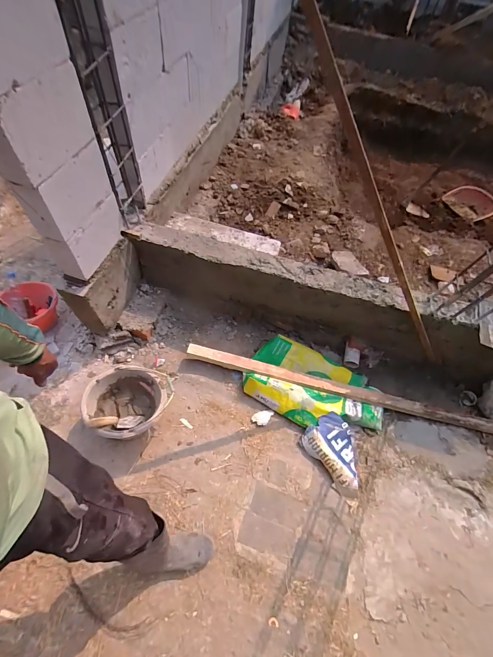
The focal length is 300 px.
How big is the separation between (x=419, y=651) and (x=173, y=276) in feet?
5.27

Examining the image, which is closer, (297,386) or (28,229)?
(297,386)

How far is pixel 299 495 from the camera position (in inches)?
45.67

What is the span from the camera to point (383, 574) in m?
1.06

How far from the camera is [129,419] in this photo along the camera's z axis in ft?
3.93

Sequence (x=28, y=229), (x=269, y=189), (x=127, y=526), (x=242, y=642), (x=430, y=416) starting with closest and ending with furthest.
(x=127, y=526)
(x=242, y=642)
(x=430, y=416)
(x=28, y=229)
(x=269, y=189)

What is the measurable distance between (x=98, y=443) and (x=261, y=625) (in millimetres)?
822

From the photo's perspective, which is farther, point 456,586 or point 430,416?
point 430,416

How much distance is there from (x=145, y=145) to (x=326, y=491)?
1.56 m

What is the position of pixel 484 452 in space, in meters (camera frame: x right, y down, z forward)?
(1.085, 0.564, 1.372)

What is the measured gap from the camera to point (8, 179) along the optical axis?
766 millimetres

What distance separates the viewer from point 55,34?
652 mm

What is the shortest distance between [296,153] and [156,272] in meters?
1.69

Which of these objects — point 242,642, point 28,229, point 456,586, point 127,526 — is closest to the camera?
point 127,526

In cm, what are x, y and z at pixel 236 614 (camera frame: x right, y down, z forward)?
(-3.0, 90.3, 94.8)

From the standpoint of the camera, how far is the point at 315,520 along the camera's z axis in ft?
3.70

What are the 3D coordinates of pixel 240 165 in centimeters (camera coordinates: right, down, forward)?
(-3.9, -109.2, 202.1)

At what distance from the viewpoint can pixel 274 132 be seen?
2407 millimetres

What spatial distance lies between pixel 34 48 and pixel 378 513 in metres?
1.72

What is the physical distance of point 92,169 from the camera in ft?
3.12

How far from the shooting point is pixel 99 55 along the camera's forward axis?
80.5 cm

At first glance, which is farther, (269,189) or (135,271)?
(269,189)

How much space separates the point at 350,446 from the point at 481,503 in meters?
0.60
